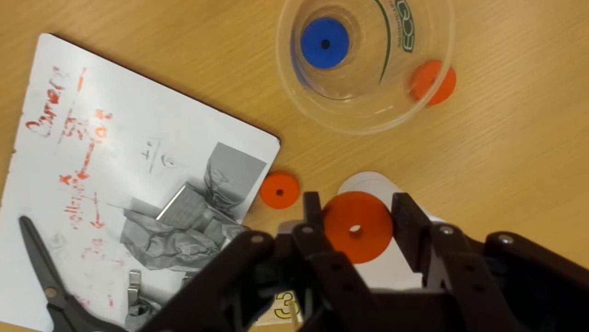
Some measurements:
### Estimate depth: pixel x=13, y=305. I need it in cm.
33.9

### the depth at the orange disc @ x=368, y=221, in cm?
16.3

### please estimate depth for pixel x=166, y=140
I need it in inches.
11.4

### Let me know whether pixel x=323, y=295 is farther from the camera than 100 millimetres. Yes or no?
no

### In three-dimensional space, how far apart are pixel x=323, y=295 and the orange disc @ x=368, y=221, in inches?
3.2

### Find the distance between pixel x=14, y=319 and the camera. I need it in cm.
34.6

